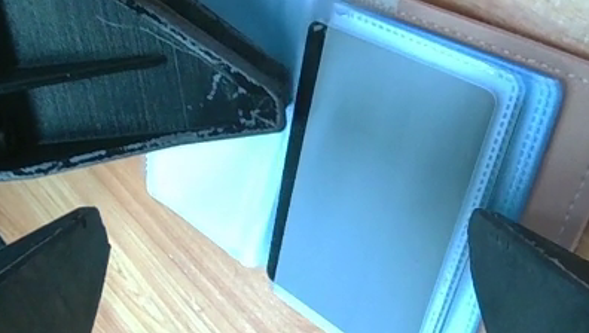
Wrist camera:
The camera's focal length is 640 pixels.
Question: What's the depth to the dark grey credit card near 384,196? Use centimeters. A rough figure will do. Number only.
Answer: 17

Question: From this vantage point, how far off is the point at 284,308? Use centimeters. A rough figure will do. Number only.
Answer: 23

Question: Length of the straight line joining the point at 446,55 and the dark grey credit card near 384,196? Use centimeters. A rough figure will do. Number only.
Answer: 4

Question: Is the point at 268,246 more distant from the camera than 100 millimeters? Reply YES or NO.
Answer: YES.

